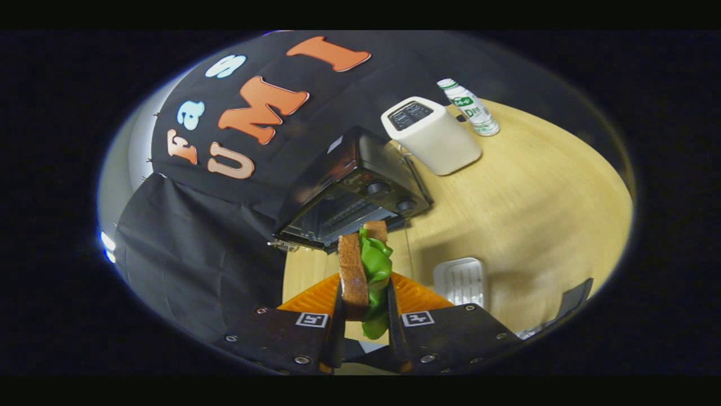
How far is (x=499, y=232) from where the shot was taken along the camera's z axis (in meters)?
0.223

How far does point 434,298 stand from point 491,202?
0.802ft

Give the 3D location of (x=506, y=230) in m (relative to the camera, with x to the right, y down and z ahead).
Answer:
(0.210, 0.034, 0.215)

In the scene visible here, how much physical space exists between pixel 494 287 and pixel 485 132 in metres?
0.353

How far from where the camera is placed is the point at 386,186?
0.902 ft

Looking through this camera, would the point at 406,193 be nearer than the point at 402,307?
No

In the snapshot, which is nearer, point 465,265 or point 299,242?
point 465,265

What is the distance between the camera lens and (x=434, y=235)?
12.25 inches

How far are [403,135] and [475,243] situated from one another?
24.0cm

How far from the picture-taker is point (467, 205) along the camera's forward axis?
28.7 cm

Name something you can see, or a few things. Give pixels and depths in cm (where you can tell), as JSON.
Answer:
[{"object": "white ridged tray", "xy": [460, 281], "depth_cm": 22.4}, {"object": "small white bottle", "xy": [468, 106]}, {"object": "black toaster oven", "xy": [348, 191]}, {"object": "white pop-up toaster", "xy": [431, 136], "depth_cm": 28.3}, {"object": "wooden table", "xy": [535, 214]}]

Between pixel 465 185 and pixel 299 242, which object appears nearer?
pixel 465 185

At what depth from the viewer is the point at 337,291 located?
106mm

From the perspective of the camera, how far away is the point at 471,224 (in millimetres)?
267

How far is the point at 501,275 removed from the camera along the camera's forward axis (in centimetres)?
19.3

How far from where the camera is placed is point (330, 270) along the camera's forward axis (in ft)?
1.708

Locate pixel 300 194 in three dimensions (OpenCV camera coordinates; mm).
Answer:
(-148, -41, 403)

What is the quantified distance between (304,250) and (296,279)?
0.499 feet
